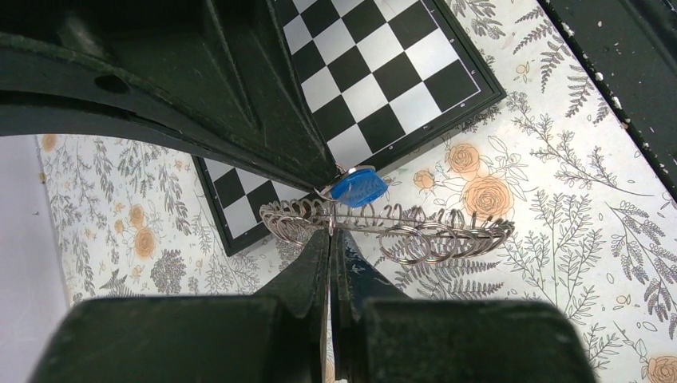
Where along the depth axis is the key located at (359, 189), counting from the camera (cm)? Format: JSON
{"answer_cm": 15.1}

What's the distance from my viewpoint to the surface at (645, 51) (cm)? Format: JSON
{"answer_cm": 26.2}

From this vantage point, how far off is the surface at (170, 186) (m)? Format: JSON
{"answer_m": 0.448}

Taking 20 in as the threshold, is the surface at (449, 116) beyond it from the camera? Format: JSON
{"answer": false}

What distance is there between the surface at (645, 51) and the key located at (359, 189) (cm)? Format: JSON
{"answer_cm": 27.5}

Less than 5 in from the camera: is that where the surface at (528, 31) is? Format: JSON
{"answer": false}

